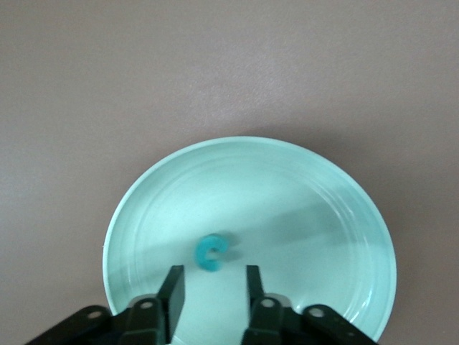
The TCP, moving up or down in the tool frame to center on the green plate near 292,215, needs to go 3.3 centimetres up.
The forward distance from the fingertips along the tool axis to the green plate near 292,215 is 2.9 centimetres.
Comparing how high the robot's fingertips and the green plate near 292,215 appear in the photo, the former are lower.
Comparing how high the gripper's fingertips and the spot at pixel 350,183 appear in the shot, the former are lower.
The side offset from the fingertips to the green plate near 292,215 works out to 5.2 centimetres right.
